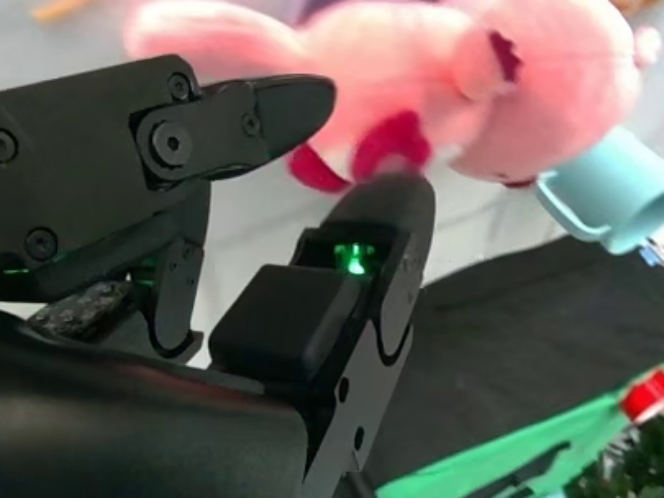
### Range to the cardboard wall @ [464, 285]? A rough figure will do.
can't see any cardboard wall

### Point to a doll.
[453, 67]

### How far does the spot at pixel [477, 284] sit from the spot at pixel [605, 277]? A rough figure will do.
0.21 m

